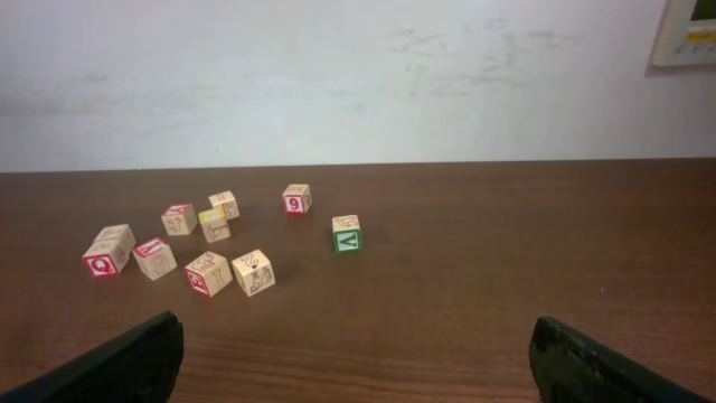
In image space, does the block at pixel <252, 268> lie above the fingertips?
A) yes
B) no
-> A
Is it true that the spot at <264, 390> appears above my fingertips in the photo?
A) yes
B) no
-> B
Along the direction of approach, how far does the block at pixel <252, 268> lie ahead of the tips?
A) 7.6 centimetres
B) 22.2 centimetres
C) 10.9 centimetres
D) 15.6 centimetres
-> B
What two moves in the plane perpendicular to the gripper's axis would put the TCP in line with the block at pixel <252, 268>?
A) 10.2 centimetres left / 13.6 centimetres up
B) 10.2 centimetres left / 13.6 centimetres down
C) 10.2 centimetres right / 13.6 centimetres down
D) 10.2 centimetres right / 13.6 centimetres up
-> B
